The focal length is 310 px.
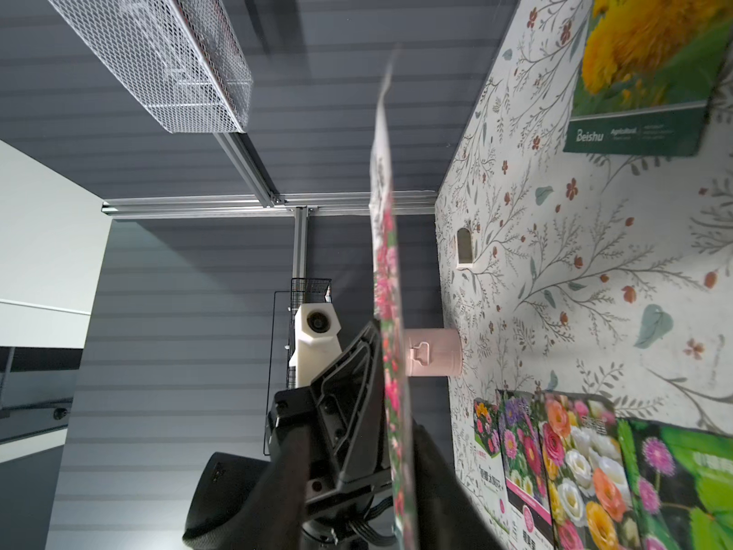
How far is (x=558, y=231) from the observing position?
0.963 ft

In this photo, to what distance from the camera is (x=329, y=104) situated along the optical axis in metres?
0.546

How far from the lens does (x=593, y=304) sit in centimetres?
25.1

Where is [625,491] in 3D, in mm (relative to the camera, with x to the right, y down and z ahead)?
(183, 142, 222)

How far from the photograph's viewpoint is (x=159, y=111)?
1.272ft

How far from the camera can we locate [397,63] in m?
0.474

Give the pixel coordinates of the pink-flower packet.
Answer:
(387, 266)

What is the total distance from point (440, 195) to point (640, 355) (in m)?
0.584

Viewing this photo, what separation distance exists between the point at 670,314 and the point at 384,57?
18.02 inches

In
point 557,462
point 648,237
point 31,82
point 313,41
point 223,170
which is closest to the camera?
point 648,237

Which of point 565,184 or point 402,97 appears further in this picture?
point 402,97

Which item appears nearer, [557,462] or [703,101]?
[703,101]

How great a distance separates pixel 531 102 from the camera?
1.098ft

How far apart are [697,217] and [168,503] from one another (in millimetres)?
968

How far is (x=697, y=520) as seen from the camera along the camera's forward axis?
0.572ft

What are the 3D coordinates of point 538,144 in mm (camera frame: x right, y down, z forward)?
(181, -128, 325)

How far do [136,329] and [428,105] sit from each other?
2.812ft

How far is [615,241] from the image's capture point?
22.7 centimetres
